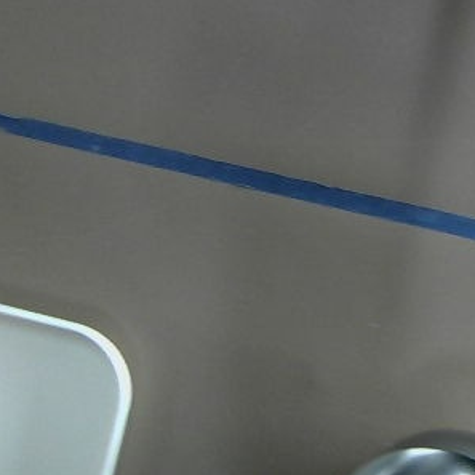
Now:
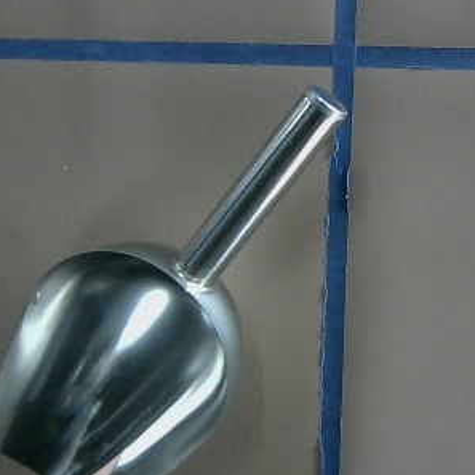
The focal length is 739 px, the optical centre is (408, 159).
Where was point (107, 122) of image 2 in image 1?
[426, 289]
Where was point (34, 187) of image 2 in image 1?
[338, 337]
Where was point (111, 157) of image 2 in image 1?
[422, 324]
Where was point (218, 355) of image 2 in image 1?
out of view
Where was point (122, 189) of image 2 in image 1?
[427, 356]
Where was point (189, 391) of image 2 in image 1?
out of view
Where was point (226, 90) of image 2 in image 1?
out of view
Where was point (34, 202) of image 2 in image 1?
[335, 351]
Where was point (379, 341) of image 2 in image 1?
out of view
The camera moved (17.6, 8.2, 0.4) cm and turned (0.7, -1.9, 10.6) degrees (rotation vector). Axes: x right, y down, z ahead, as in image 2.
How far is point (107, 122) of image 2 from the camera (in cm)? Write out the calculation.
Same point in image 1: (426, 289)
Lens distortion: small
With the camera's turn undone = (426, 289) rotated by (-0.7, 1.9, -10.6) degrees = (475, 291)
Parallax in x = 475 - 107 = 368 px
Pixels from centre = 475 - 408 = 67 px
Depth = (focal length * move right - pixels from centre * move ahead) / parallax = (739 * 17.6 - 67 * 0.4) / 368 = (13006.4 - 26.8) / 368 = 12979.6 / 368 = 35.3 cm
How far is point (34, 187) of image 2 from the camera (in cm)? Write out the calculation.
Same point in image 1: (338, 337)
Lens distortion: small
With the camera's turn undone = (338, 337) rotated by (-0.7, 1.9, -10.6) degrees = (397, 354)
Parallax in x = 397 - 34 = 363 px
Pixels from centre = 397 - 408 = -11 px
Depth = (focal length * move right - pixels from centre * move ahead) / parallax = (739 * 17.6 - (-11) * 0.4) / 363 = (13006.4 - (-4.4)) / 363 = 13010.8 / 363 = 35.8 cm
